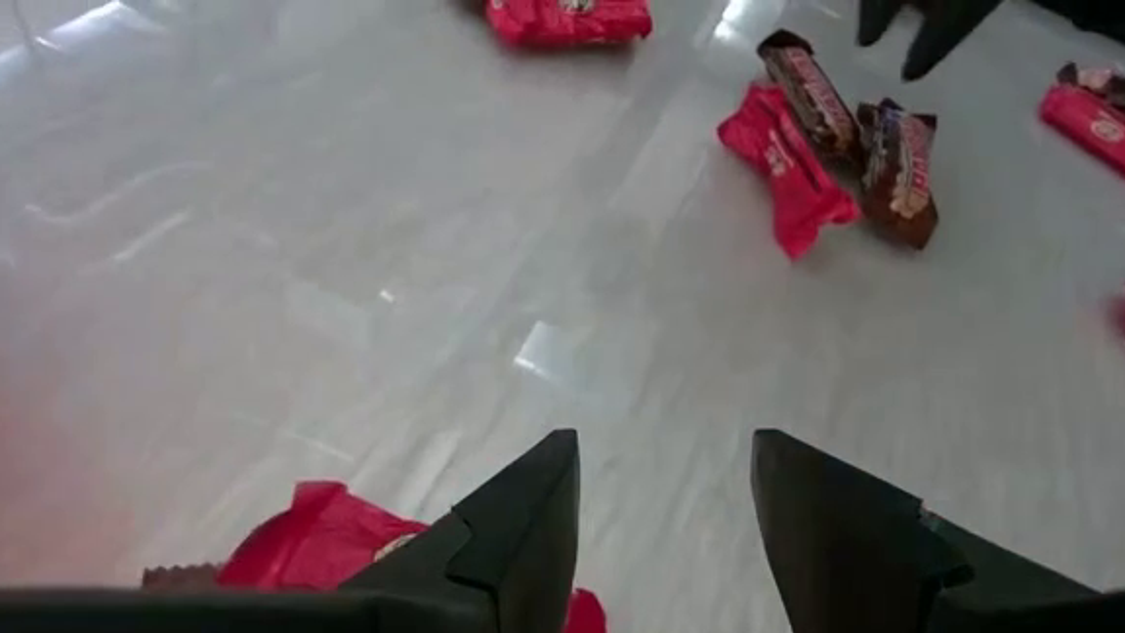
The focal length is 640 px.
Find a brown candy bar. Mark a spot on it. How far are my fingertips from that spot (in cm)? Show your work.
Where the fingertips would meet: at (667, 469), depth ≈ 11.0 cm
Brown candy bar: at (901, 206), depth ≈ 29.3 cm
Ahead = object depth - fingertip depth = 29.3 - 11.0 = 18.3 cm
Right of the fingertips ≈ 12.6 cm
Down from the fingertips ≈ -9.0 cm
Distance = √(ahead² + right² + down²) = √(18.3² + 12.6² + (-9.0)²) = 24.0 cm
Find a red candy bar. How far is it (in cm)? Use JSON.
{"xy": [1079, 114], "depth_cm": 41.7}
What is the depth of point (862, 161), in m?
0.32
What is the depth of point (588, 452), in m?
0.20
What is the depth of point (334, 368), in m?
0.19
